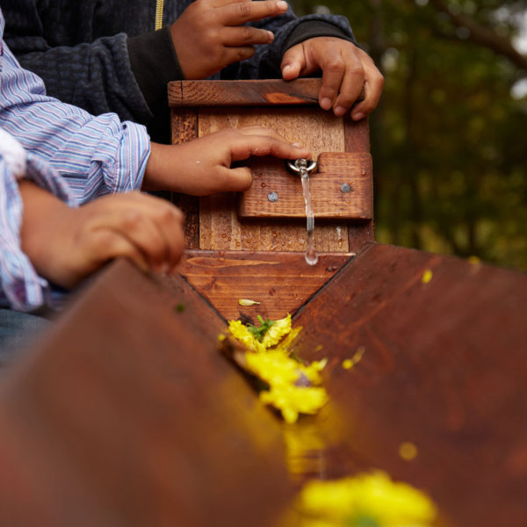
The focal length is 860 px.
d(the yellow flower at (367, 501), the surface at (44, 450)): 13 cm
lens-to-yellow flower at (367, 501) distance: 34 cm
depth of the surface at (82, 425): 32 cm
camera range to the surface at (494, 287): 39 cm
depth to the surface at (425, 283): 43 cm
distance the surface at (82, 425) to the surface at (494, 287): 19 cm
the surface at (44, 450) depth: 31 cm
